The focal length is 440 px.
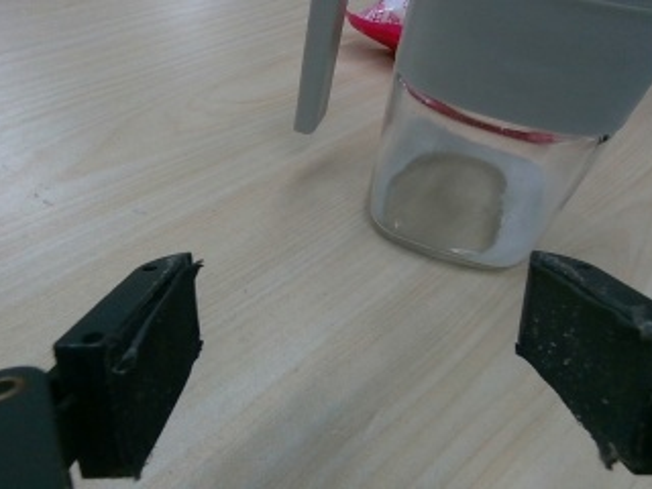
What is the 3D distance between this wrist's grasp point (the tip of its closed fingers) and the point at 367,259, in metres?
0.063

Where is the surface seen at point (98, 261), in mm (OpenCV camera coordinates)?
(-85, 6, 164)

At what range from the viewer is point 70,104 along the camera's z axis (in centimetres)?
22.7

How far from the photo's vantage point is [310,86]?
17.7 centimetres

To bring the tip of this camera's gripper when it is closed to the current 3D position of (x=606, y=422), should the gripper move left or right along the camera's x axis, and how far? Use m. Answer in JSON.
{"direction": "right", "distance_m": 0.037}

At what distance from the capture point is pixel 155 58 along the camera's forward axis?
266mm

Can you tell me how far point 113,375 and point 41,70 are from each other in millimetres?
251

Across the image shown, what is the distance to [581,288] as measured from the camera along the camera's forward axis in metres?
0.080

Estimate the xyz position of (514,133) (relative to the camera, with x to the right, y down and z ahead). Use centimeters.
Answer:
(5.9, -3.5, 13.8)

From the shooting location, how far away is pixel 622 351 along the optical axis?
70mm

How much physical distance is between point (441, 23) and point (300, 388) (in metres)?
0.118

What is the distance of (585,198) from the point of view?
8.46 inches

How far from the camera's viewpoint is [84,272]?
160 mm

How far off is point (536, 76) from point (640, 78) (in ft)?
0.095

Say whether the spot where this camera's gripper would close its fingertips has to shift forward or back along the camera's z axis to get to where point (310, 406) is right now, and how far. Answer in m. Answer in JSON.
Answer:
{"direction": "forward", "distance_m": 0.022}

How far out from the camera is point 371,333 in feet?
0.508

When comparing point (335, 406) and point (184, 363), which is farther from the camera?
point (335, 406)

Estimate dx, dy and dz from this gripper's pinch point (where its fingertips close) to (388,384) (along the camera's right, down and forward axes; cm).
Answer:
(1.0, 3.8, 3.0)

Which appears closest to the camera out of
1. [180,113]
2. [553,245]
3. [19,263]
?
[19,263]

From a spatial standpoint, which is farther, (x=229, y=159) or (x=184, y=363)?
(x=229, y=159)

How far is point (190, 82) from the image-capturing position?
0.251 metres

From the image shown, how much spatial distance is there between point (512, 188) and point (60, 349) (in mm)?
140

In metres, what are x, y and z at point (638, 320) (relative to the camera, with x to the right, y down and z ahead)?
(0.048, 0.012, 0.068)

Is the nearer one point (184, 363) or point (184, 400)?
point (184, 363)

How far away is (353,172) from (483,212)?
7.0cm

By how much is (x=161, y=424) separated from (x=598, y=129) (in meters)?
0.143

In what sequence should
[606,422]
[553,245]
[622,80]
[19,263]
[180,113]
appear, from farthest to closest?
[180,113] → [553,245] → [19,263] → [622,80] → [606,422]
